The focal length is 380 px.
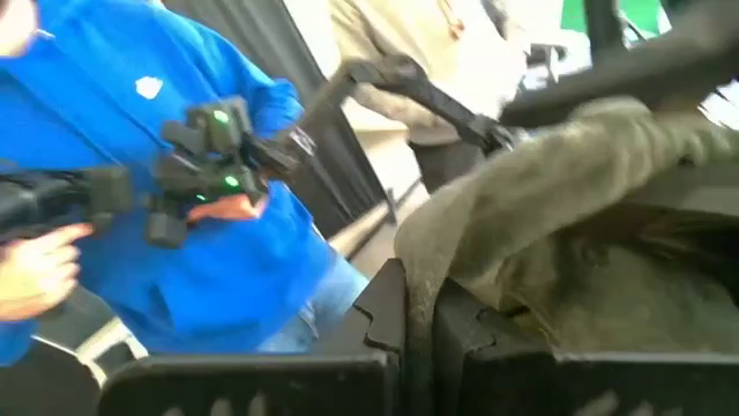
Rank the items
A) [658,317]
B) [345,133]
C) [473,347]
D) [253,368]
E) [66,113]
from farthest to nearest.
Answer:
[345,133] > [66,113] > [658,317] > [473,347] > [253,368]

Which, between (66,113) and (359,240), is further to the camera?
(359,240)

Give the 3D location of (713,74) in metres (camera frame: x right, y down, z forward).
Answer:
(0.105, -0.042, 0.116)

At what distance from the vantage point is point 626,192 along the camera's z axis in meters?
0.10

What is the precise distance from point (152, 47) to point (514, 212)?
2.357ft

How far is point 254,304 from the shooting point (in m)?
0.71

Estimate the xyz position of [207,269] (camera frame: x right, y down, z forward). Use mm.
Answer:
(-302, 107, 662)

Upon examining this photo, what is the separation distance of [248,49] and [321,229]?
121.6 centimetres

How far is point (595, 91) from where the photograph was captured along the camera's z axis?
0.376ft

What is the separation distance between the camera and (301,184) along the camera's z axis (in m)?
2.40

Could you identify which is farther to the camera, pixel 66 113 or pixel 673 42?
pixel 66 113

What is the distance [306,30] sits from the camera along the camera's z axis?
6.652ft

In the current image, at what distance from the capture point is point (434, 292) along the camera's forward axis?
80 millimetres

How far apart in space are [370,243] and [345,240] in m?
0.20

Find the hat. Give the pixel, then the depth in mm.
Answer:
(577, 197), 95 mm

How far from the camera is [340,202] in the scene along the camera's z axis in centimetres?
258.5

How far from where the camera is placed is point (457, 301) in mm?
76

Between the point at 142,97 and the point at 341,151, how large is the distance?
72.91 inches
